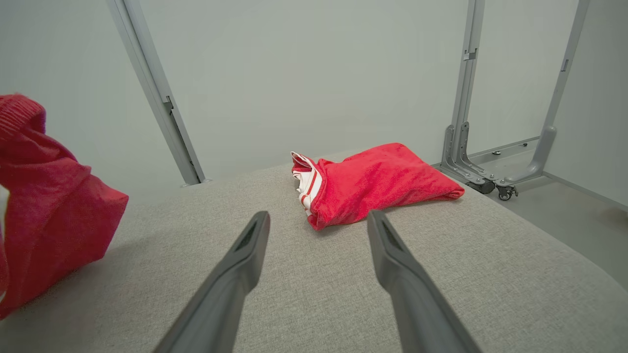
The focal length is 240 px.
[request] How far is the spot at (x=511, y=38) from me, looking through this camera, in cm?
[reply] ~86.7 cm
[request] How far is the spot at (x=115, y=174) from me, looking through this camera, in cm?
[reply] ~72.5 cm
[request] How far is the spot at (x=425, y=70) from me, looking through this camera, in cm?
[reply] ~84.0 cm
